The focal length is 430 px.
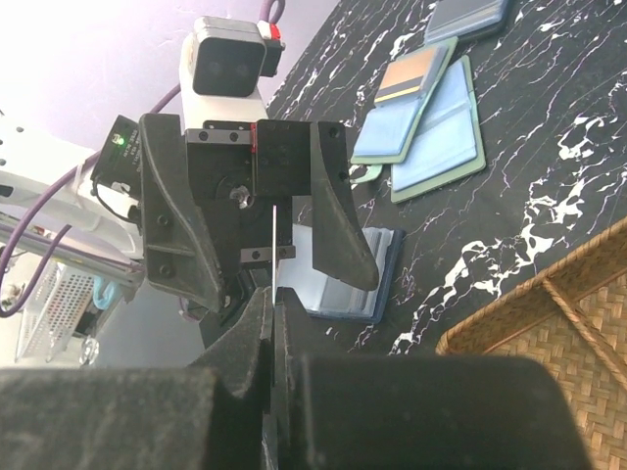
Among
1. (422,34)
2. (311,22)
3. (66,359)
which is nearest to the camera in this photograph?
(422,34)

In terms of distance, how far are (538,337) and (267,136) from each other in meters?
0.242

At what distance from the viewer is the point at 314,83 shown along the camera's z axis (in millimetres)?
721

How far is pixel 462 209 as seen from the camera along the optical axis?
415mm

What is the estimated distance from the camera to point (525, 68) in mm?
430

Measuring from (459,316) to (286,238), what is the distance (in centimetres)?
17.2

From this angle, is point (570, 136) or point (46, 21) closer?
point (570, 136)

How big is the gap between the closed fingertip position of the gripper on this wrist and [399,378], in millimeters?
118

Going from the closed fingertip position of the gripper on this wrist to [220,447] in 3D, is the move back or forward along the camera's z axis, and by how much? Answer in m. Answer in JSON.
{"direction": "back", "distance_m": 0.110}

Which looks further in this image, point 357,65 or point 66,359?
point 66,359

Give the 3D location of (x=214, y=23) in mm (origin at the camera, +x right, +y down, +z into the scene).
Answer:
(-60, -127, 252)

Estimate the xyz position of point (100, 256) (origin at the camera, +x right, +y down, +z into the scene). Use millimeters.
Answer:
(-421, 41, 806)

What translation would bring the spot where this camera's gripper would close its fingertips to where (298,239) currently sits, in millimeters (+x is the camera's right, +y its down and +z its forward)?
(0, -14, 369)

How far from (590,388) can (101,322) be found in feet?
3.405

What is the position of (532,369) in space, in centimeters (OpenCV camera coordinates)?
(1.7, 1.1, 3.5)

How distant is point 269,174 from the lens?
27.8 centimetres

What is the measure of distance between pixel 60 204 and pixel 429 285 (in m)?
0.422

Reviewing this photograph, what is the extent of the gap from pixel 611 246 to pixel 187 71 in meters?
0.289

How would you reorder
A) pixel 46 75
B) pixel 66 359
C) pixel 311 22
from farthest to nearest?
pixel 66 359 > pixel 311 22 > pixel 46 75

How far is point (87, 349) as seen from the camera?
39.03 inches

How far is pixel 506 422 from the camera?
3.2cm

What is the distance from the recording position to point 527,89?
0.417 m

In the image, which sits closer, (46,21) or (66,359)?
(46,21)

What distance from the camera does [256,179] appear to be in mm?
277

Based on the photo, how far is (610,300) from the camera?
29.9 cm

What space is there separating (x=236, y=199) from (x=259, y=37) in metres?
0.100

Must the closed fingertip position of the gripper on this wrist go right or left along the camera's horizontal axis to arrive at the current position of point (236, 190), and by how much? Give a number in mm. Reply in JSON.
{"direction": "left", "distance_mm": 32}
